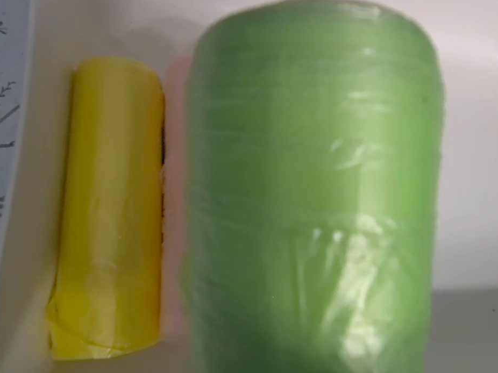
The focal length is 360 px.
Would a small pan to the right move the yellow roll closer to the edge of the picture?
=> yes
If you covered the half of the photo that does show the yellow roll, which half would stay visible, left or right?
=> right
